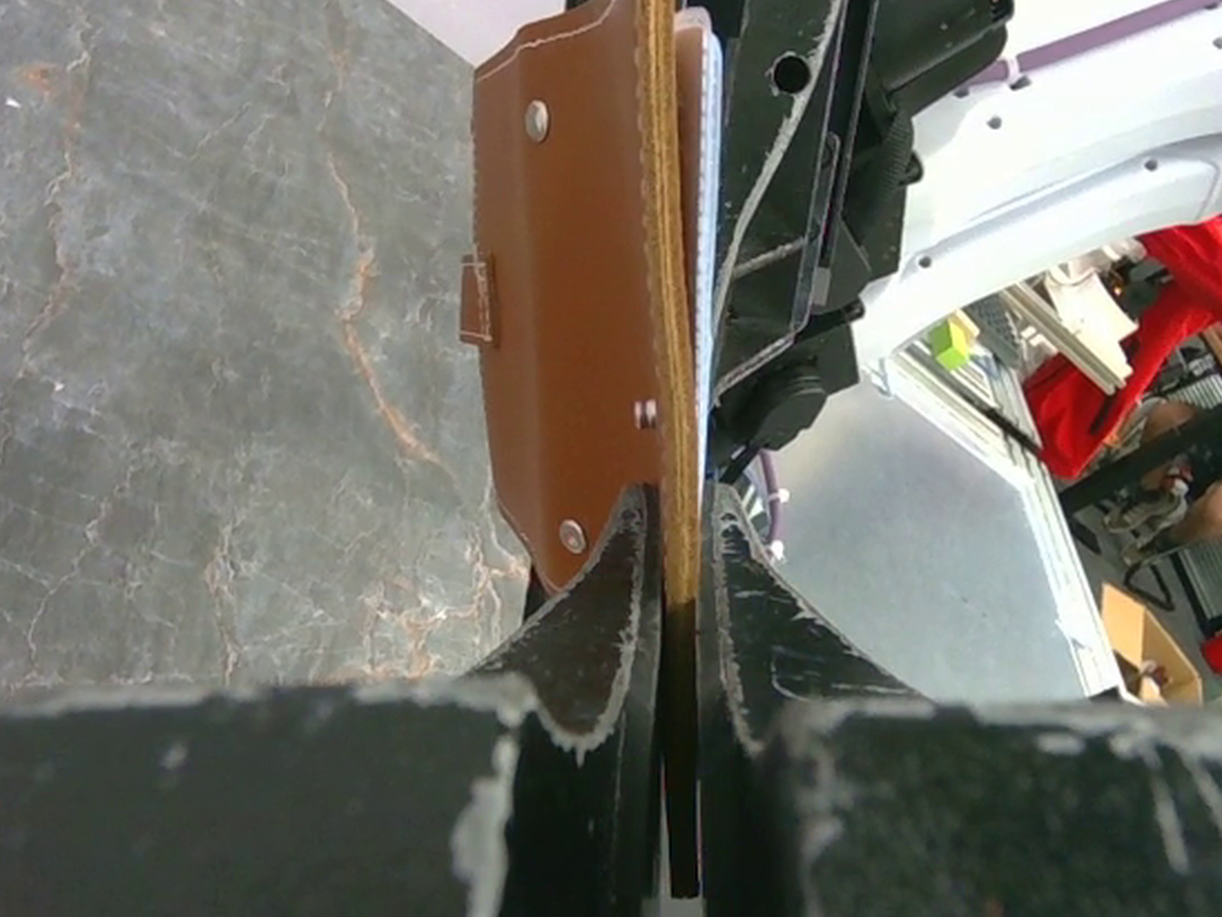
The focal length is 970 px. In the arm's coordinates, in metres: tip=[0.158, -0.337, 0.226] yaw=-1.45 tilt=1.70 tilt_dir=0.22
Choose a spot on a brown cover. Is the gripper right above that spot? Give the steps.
Brown cover: at (571, 326)
Where the gripper would land: below the image
Error right in the image ≈ -0.028 m
Error up in the image ≈ 0.012 m
Image right, in the arm's axes = (cos(yaw), sin(yaw)) = (cos(-1.45), sin(-1.45)) = (0.121, -0.993)
Image up, in the arm's axes = (-sin(yaw), cos(yaw)) = (0.993, 0.121)
Move = error right × image right + error up × image up = -0.028 × (0.121, -0.993) + 0.012 × (0.993, 0.121) = (0.009, 0.029) m
Goal = tip + move = (0.158, -0.337) + (0.009, 0.029) = (0.167, -0.308) m
Length of the move = √(0.009² + 0.029²) = 0.030 m
Lined up (within 0.02 m)? 0.030 ≥ 0.02, so no
